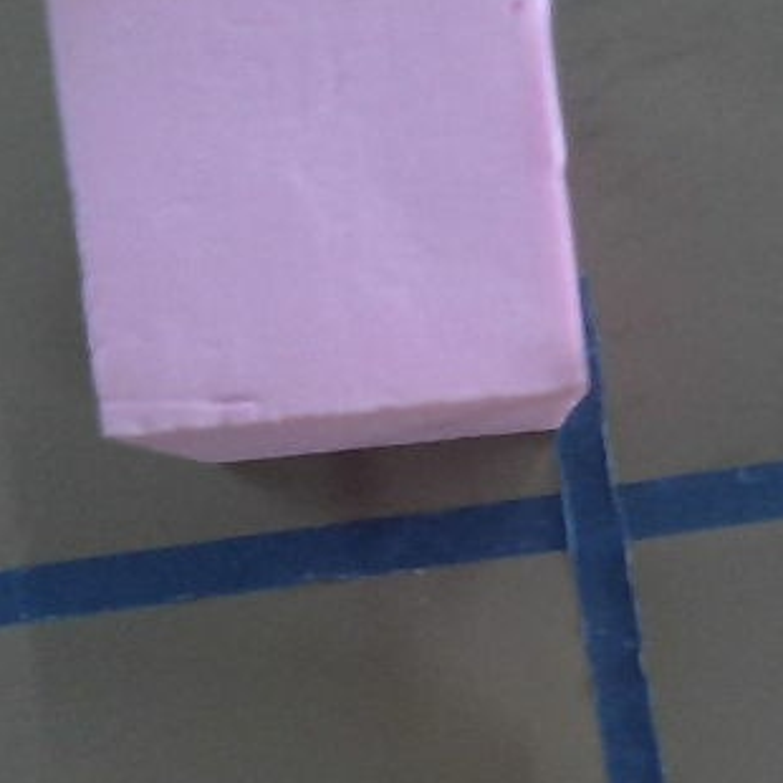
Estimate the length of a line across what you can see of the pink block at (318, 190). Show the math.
Real size ~ 5.7 cm
Opposite edges: (76, 214), (561, 167)
Size in pixels = sqrt((561 - 76)**2 + (214 - 167)**2) = 487 px
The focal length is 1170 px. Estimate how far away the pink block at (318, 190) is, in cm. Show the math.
Depth = focal length * real size / size in pixels = 1170 * 5.7 / 487 = 13.7 cm
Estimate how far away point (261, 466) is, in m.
0.200
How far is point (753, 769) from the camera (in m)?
0.197
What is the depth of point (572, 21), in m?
0.196
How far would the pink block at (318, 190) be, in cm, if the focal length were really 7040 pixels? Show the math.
Depth = focal length * real size / size in pixels = 7040 * 5.7 / 487 = 82.4 cm
